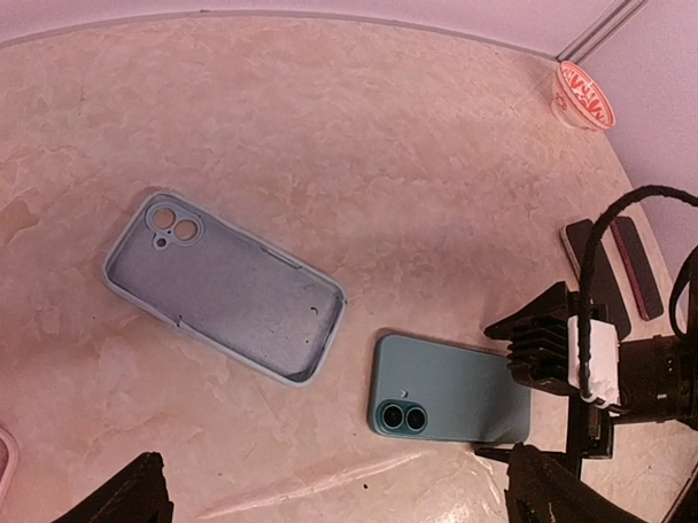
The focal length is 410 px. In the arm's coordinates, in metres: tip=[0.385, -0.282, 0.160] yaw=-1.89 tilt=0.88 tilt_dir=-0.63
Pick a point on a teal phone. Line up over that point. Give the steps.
Teal phone: at (443, 392)
Where the gripper would land: (249, 447)
Error right in the picture ~ 0.137 m
Error up in the picture ~ 0.033 m
Picture right, in the arm's axes = (cos(yaw), sin(yaw)) = (cos(-1.89), sin(-1.89)) = (-0.314, -0.949)
Picture up, in the arm's axes = (-sin(yaw), cos(yaw)) = (0.949, -0.314)
Move = error right * picture right + error up * picture up = 0.137 * (-0.314, -0.949) + 0.033 * (0.949, -0.314) = (-0.012, -0.140) m
Target = tip + move = (0.385, -0.282) + (-0.012, -0.140) = (0.373, -0.422) m
Length of the move = sqrt((-0.012)**2 + (-0.140)**2) = 0.141 m
Already lined up (within 0.02 m)? 0.141 >= 0.02, so no
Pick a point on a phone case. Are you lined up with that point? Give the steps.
Phone case: at (194, 270)
Where the gripper would land: (249, 447)
Error right in the picture ~ -0.039 m
Error up in the picture ~ 0.109 m
Picture right, in the arm's axes = (cos(yaw), sin(yaw)) = (cos(-1.89), sin(-1.89)) = (-0.314, -0.949)
Picture up, in the arm's axes = (-sin(yaw), cos(yaw)) = (0.949, -0.314)
Move = error right * picture right + error up * picture up = -0.039 * (-0.314, -0.949) + 0.109 * (0.949, -0.314) = (0.116, 0.003) m
Target = tip + move = (0.385, -0.282) + (0.116, 0.003) = (0.501, -0.279) m
Length of the move = sqrt(0.116**2 + 0.003**2) = 0.116 m
Lined up (within 0.02 m)? 0.116 >= 0.02, so no
